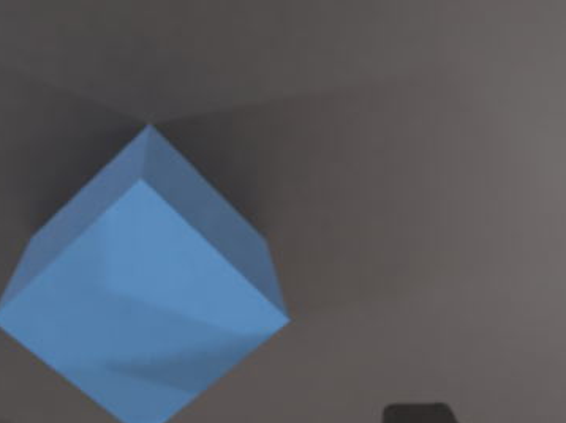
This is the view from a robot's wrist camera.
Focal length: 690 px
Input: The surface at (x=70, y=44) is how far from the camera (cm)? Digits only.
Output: 10.6
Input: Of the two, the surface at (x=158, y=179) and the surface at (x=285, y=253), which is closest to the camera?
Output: surface at (x=158, y=179)
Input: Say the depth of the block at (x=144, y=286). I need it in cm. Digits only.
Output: 9.0
